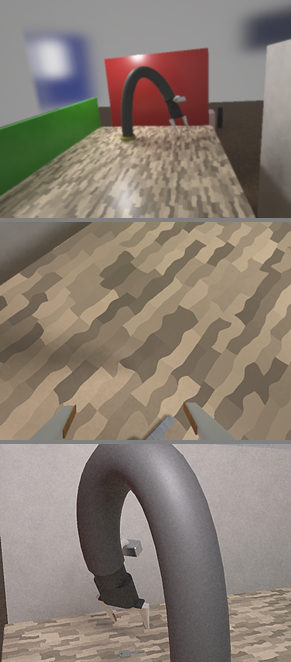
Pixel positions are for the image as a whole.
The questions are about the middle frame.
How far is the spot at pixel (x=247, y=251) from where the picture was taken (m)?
Around 0.273m

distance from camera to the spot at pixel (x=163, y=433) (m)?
Around 0.191m

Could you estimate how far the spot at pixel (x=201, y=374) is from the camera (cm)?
Around 21.3cm

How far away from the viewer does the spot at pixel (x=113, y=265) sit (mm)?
Around 249mm

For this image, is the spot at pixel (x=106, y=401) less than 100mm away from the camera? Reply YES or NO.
NO

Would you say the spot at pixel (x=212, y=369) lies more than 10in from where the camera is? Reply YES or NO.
NO

